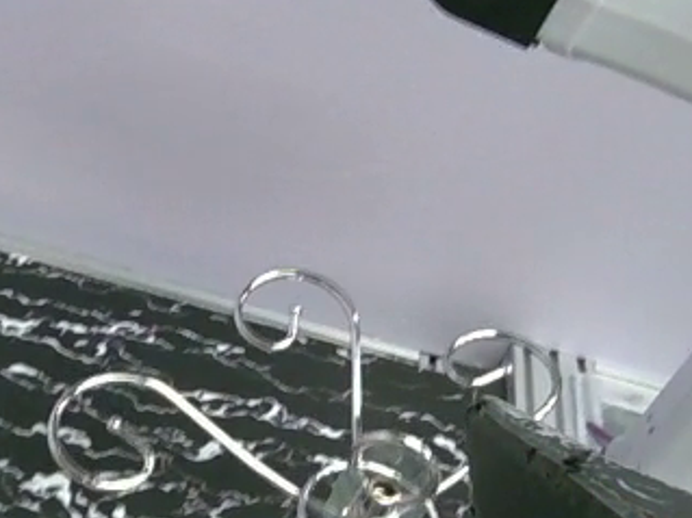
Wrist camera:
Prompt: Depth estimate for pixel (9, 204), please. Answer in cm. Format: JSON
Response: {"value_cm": 91.4}

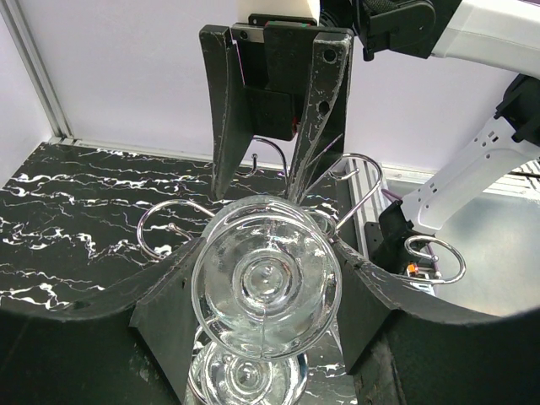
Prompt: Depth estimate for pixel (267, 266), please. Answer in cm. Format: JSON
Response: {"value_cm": 12.4}

